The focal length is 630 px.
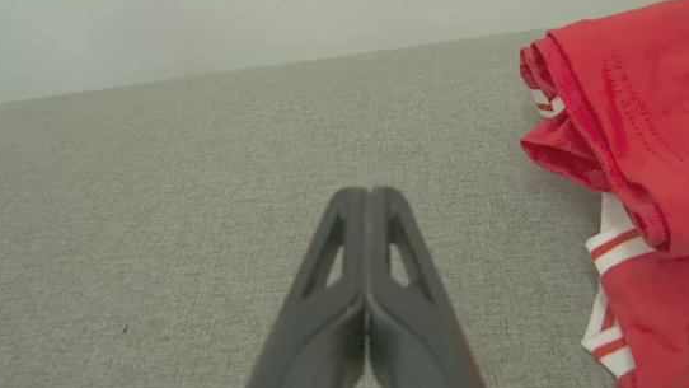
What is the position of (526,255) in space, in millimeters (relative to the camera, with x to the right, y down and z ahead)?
(69, 23, 235)

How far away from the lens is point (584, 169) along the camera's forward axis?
0.228m

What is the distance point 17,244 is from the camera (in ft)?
0.982

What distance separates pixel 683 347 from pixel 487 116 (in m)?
0.165

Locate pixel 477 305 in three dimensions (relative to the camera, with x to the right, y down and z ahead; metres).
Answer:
(0.047, 0.039, 0.222)

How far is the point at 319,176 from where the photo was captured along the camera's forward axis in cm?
29.6

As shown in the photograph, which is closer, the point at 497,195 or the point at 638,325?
the point at 638,325

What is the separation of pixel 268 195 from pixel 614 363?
0.535ft

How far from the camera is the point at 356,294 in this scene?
8.2 centimetres

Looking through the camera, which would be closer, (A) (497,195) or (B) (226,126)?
(A) (497,195)

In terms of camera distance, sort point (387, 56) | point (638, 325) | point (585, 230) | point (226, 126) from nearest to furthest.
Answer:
point (638, 325)
point (585, 230)
point (226, 126)
point (387, 56)

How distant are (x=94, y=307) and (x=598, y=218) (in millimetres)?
202

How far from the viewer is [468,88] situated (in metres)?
0.345

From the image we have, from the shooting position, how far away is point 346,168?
0.298 metres

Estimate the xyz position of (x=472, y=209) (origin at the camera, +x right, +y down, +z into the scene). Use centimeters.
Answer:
(5.3, 0.6, 25.9)

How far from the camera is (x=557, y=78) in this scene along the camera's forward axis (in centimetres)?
22.3

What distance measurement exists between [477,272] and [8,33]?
578 millimetres

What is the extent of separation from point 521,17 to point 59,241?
0.441 metres

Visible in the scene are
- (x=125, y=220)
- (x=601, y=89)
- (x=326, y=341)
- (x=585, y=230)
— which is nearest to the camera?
(x=326, y=341)

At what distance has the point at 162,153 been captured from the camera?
1.128 feet

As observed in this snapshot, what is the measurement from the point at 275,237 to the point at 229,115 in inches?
4.95

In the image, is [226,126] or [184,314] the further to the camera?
[226,126]

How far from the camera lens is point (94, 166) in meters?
0.345
